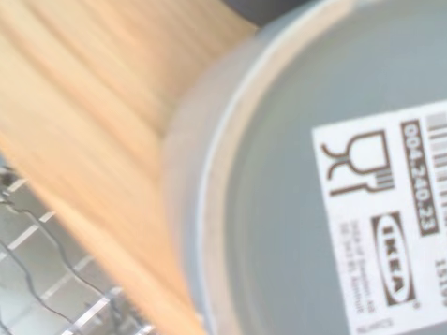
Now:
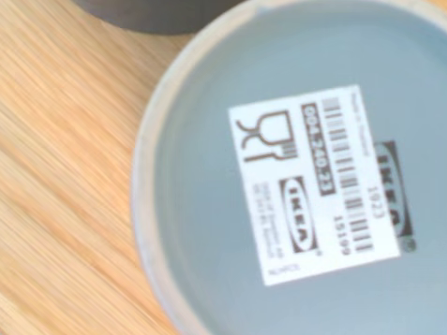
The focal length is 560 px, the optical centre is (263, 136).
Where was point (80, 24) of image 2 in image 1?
[214, 8]
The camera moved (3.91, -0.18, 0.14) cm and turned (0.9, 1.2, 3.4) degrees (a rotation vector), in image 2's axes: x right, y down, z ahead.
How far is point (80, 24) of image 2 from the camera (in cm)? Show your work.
Match in image 1: (214, 8)
Lens distortion: small
Without the rotation = (214, 8) rotated by (-0.9, -1.2, -3.4) degrees = (195, 20)
Parallax in x = 195 − 80 = 115 px
Pixels from centre = 195 − 263 = -68 px
Depth = (focal length × move right − pixels from centre × move ahead) ÷ parallax = (560 × 3.91 − (-68) × 0.14) ÷ 115 = (2189.6 − (-9.52)) ÷ 115 = 2199.12 ÷ 115 = 19.1 cm
